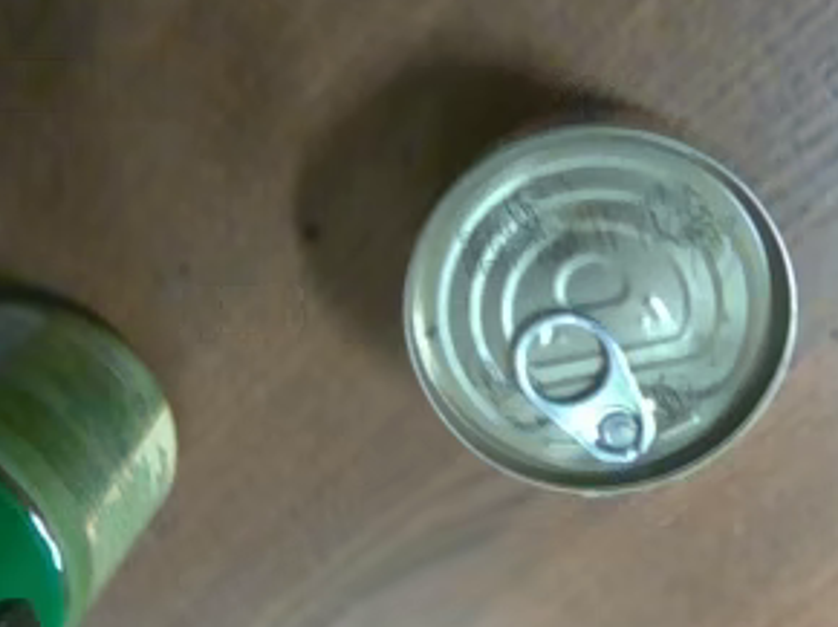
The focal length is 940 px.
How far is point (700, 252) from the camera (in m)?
0.180
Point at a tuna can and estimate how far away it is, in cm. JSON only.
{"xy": [602, 296], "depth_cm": 18.4}
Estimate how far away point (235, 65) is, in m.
0.198
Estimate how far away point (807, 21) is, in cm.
19.4
